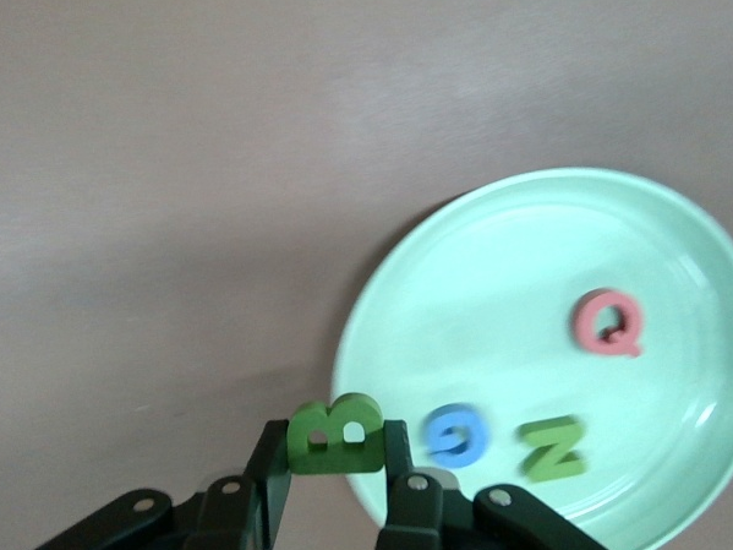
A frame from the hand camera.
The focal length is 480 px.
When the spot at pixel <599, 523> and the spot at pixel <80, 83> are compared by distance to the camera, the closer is the spot at pixel <80, 83>.
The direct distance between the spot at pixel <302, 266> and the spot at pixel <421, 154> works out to 7.5 cm.
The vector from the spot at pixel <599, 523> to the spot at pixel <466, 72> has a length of 23.0 cm.
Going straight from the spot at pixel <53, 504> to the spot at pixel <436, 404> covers 19.8 cm.
